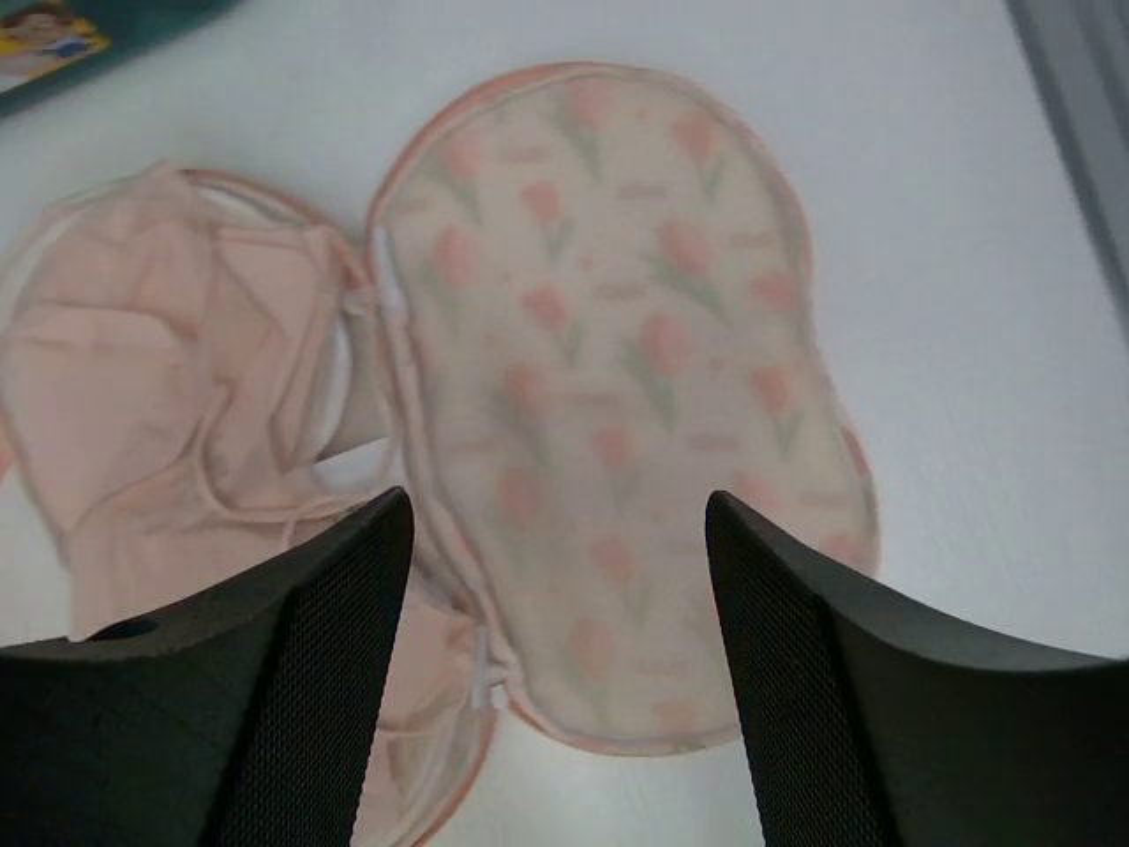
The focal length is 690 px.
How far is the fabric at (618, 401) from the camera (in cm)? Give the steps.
Physical size ~ 31.9 cm
Opposite edges: (535, 70), (705, 742)
Size in pixels = sqrt((705 - 535)**2 + (742 - 70)**2) = 693 px
Distance = focal length * physical size / size in pixels = 690 * 31.9 / 693 = 31.8 cm
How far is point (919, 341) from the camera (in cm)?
31.6
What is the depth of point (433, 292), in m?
0.32
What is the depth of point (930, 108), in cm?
32.1
